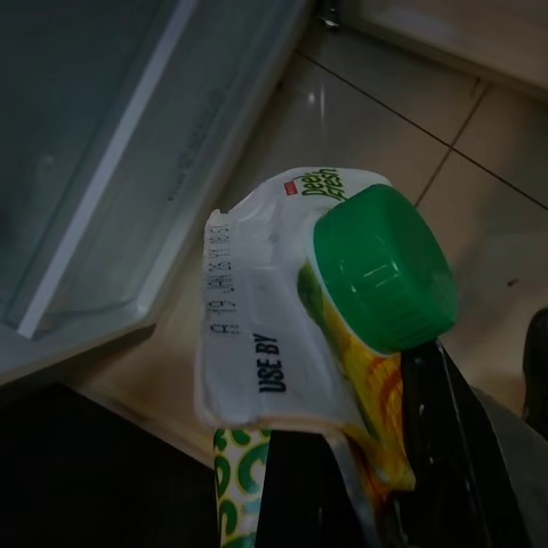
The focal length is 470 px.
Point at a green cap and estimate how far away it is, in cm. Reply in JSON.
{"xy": [383, 270], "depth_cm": 6.9}
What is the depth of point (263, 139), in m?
0.674
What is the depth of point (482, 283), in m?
0.686
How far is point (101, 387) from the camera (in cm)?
67.9
